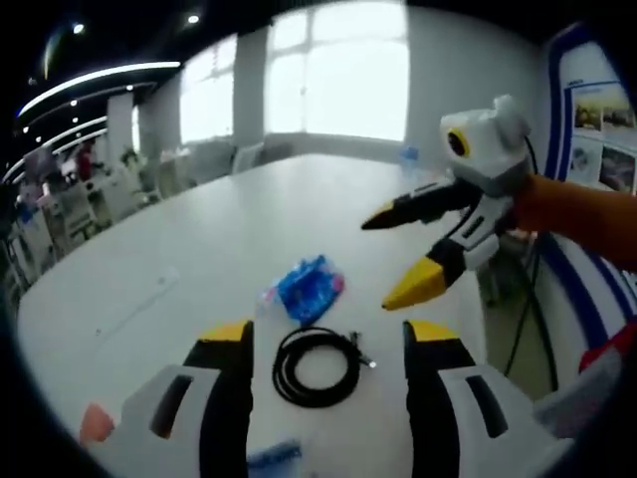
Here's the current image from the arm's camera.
- Distance from camera: which is greater, the spot at pixel (329,337) or the spot at pixel (186,157)?
a: the spot at pixel (329,337) b: the spot at pixel (186,157)
- b: the spot at pixel (186,157)
- Distance from camera: which is greater, the spot at pixel (427,195) or the spot at pixel (495,320)?
a: the spot at pixel (427,195) b: the spot at pixel (495,320)
- b: the spot at pixel (495,320)
- Distance from camera: which is greater, the spot at pixel (186,342) or the spot at pixel (485,163)?
a: the spot at pixel (186,342) b: the spot at pixel (485,163)
- a: the spot at pixel (186,342)
- distance from camera to the spot at pixel (411,116)?
a: 171.0 cm b: 68.2 cm c: 108.0 cm d: 43.1 cm
- a: 171.0 cm
- What's the as-the-crow-flies distance from the spot at pixel (186,157) to the spot at pixel (411,116)?
a: 884.0 cm b: 284.1 cm c: 1559.6 cm d: 501.1 cm
- b: 284.1 cm
- Give an estimate of the distance between the spot at pixel (186,342) and the spot at pixel (485,163).
a: 11.9 cm b: 6.4 cm c: 41.4 cm d: 22.2 cm
- c: 41.4 cm
